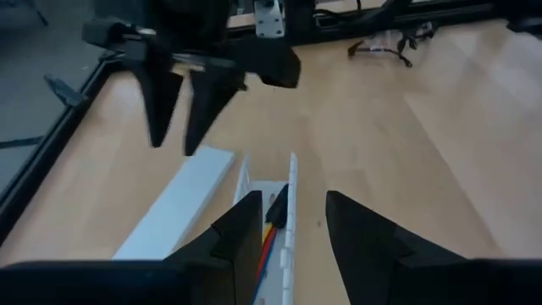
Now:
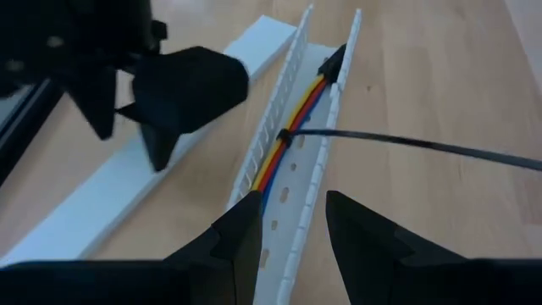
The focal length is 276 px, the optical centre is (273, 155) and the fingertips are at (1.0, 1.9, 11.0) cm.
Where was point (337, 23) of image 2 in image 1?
[276, 155]
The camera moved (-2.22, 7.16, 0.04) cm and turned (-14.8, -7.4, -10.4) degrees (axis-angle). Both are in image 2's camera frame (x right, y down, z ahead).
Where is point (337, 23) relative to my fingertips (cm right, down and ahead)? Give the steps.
In image 1: (276, 155)
Lens distortion: small
With the camera's turn undone = (276, 155) rotated by (14.8, 7.4, 10.4) degrees = (319, 86)
Parallax in y = 86 - 23 = 63 px
Pixels from centre = 86 - 155 = -69 px
Depth = (focal length * move down - pixels from centre * move ahead) / parallax = (276 * 7.16 - (-69) * 0.04) / 63 = (1976.16 - (-2.76)) / 63 = 1978.92 / 63 = 31.4 cm
Right of the camera: about 7.4 cm
Down from the camera: about -15.2 cm
Offset = (right, down, depth) - fingertips = (7.4, -15.2, 31.4) - (1.0, 1.9, 11.0) = (6.4, -17.1, 20.4) cm
Would the fingertips close on that exact spot? no
